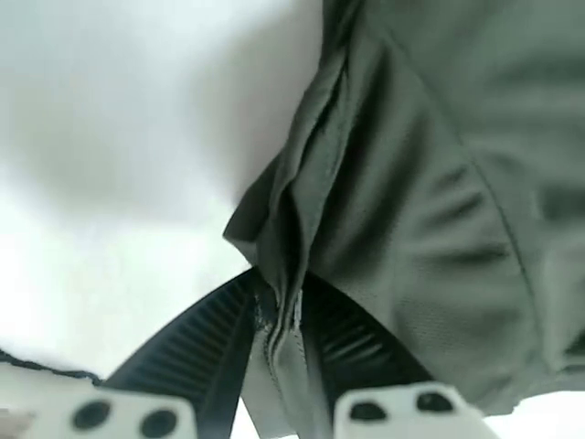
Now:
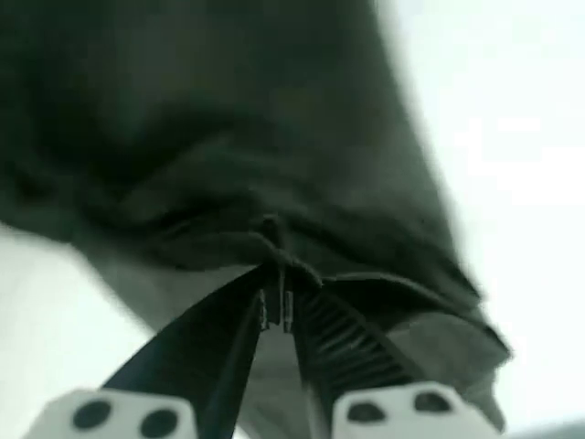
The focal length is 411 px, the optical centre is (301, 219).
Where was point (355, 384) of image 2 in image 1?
on the gripper
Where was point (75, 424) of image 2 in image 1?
on the gripper
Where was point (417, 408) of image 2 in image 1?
on the gripper
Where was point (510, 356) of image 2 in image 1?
out of view
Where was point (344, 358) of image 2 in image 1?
on the gripper
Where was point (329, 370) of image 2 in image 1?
on the gripper
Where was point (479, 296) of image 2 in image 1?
out of view
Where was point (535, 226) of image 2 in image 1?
out of view
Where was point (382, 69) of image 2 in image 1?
out of view
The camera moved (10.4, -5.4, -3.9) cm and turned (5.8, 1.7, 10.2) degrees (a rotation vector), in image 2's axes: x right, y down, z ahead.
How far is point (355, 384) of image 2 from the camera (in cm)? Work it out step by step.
In image 1: it moves with the camera, so can't triangulate
Estimated depth ≈ 8.4 cm
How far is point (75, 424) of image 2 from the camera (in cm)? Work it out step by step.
In image 1: it moves with the camera, so can't triangulate
Estimated depth ≈ 6.7 cm
